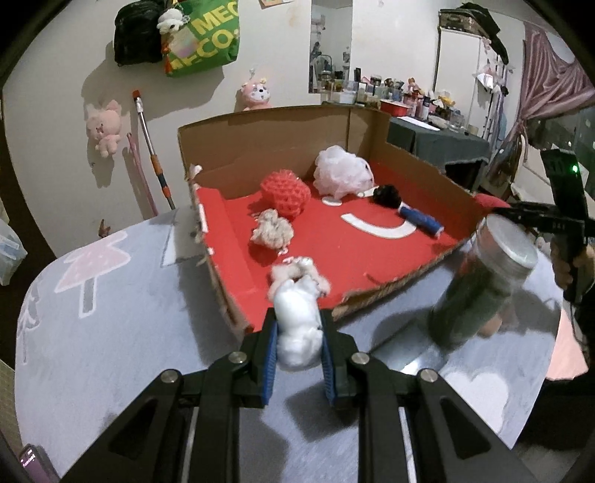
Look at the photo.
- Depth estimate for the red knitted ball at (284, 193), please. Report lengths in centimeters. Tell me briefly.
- Roughly 28.1 centimeters from the viewpoint.
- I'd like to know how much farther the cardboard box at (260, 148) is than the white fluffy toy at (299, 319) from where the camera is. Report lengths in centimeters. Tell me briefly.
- Approximately 21.3 centimeters.
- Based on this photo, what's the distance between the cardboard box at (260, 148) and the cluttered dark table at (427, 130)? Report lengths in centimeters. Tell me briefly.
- Around 92.0 centimeters.
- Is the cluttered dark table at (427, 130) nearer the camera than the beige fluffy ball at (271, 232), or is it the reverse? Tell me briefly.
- The beige fluffy ball, it seems.
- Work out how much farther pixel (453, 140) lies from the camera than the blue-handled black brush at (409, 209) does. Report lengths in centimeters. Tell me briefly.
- Roughly 56.1 centimeters farther from the camera.
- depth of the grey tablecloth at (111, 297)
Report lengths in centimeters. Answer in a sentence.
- It's 20.8 centimeters away.
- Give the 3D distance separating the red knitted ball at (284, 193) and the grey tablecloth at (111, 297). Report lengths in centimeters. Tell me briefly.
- Estimated: 25.9 centimeters.
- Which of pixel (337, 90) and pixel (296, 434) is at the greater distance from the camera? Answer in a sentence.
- Pixel (337, 90) is the farther one.
